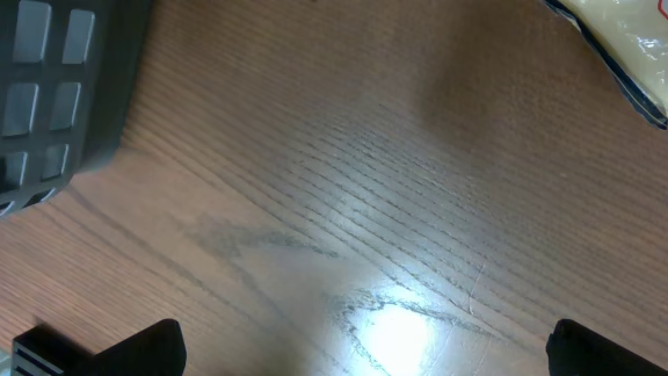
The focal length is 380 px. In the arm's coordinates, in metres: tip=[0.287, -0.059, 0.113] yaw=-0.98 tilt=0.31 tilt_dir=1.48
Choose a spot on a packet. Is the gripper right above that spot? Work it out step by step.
Packet: at (659, 40)
Spot straight below the gripper: (414, 213)
Error right in the image: about 0.088 m
Error up in the image: about 0.082 m
Image right, in the arm's axes = (cos(yaw), sin(yaw)) = (cos(-0.98), sin(-0.98)) = (0.557, -0.830)
Image up, in the arm's axes = (-sin(yaw), cos(yaw)) = (0.830, 0.557)
Move = error right * image right + error up * image up = 0.088 * (0.557, -0.830) + 0.082 * (0.830, 0.557) = (0.117, -0.027) m
Target = tip + move = (0.287, -0.059) + (0.117, -0.027) = (0.404, -0.086) m
Length of the move = sqrt(0.117^2 + (-0.027)^2) = 0.120 m
Lined up (within 0.02 m)? 0.120 >= 0.02, so no
